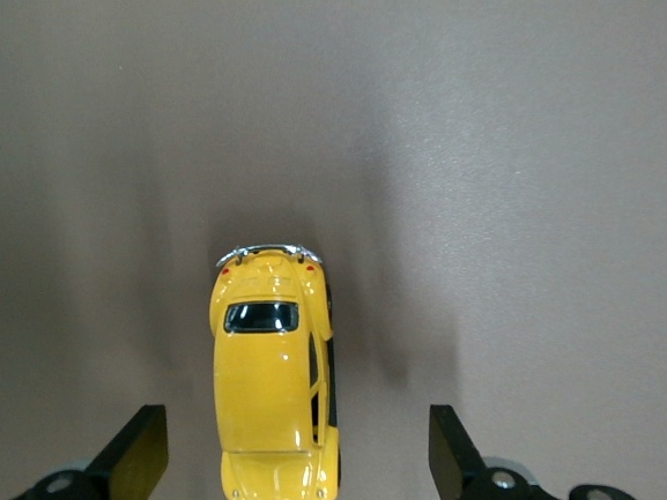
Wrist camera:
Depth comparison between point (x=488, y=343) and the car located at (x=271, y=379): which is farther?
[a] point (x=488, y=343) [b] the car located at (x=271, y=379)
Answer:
[a] point (x=488, y=343)
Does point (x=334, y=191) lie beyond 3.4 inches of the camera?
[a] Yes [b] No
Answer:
[a] Yes
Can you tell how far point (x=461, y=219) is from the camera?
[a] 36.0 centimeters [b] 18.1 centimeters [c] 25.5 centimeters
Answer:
[b] 18.1 centimeters
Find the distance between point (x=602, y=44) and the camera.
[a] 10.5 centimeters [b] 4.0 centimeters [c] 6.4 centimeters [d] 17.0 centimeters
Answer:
[d] 17.0 centimeters
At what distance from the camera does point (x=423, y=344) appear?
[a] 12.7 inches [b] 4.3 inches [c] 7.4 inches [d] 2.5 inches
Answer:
[c] 7.4 inches
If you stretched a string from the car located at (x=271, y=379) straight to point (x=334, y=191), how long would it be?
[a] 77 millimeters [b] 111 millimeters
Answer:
[a] 77 millimeters
